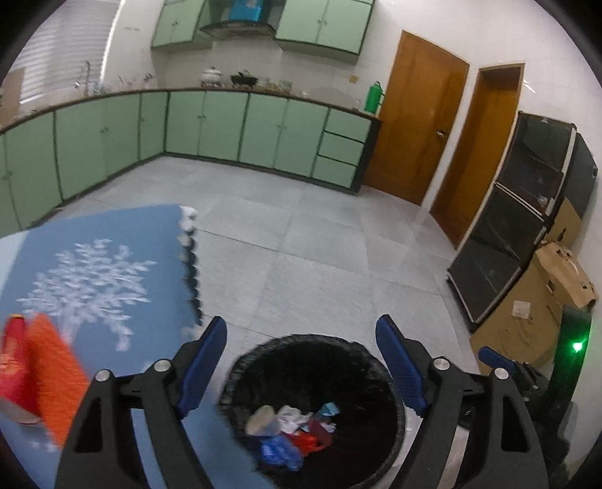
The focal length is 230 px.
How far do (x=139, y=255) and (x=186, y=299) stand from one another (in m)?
0.091

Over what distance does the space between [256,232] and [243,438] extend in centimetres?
105.1

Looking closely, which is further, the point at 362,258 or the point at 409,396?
the point at 362,258

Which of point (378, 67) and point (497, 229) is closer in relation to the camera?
point (497, 229)

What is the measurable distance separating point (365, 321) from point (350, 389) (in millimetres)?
479

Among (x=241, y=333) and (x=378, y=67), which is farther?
(x=378, y=67)

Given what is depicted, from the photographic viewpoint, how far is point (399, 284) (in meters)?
1.161

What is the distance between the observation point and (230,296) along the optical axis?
2.822 feet

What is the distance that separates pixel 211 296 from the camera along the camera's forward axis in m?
0.836

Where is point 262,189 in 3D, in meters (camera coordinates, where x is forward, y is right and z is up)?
(1.741, -0.303, 0.523)

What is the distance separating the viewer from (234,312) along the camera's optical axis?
0.807 metres

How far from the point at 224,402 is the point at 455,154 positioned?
9.216 ft

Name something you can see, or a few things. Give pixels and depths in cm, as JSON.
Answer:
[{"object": "blue cloth", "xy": [113, 241], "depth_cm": 23.7}]

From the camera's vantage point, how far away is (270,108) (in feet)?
5.622

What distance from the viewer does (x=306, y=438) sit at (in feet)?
1.404

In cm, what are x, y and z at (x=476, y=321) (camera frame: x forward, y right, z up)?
(91.8, 92.2, -34.8)

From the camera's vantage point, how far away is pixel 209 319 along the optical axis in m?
0.754

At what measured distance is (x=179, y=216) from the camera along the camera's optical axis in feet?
1.047
